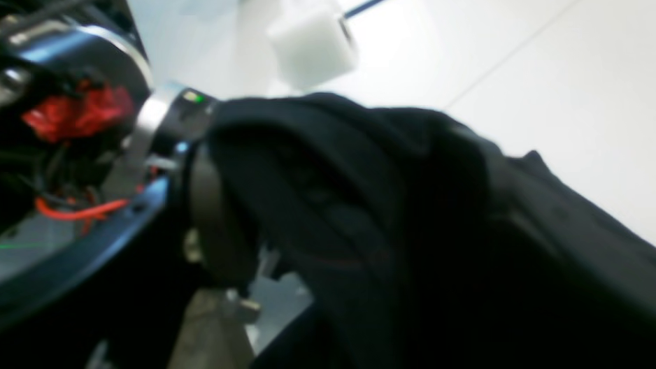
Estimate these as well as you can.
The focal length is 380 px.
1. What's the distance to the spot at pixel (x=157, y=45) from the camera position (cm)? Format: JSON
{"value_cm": 50.3}
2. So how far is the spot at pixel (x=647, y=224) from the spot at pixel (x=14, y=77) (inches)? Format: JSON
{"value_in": 12.7}
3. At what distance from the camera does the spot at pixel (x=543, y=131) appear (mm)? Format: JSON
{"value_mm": 226}
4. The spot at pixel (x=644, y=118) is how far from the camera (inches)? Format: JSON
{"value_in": 8.0}
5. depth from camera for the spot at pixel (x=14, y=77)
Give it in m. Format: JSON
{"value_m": 0.195}
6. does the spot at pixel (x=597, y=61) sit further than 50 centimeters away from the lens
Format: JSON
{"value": false}
